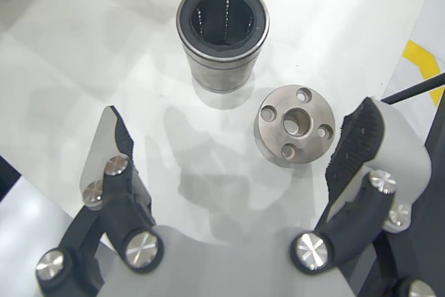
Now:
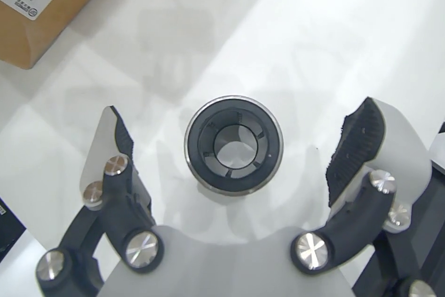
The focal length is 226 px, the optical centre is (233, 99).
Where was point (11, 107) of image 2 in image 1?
out of view
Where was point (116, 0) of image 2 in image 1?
out of view
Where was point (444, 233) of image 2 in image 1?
hidden
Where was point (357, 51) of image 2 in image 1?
out of view
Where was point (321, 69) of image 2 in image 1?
out of view
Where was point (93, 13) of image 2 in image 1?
out of view
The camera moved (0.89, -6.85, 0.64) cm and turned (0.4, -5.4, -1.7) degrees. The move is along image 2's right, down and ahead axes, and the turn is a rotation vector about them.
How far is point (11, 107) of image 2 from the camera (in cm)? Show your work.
In image 1: out of view, so can't triangulate
Depth by eye ≈ 19.9 cm
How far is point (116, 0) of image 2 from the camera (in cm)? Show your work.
In image 1: out of view, so can't triangulate
Depth by eye ≈ 21.9 cm
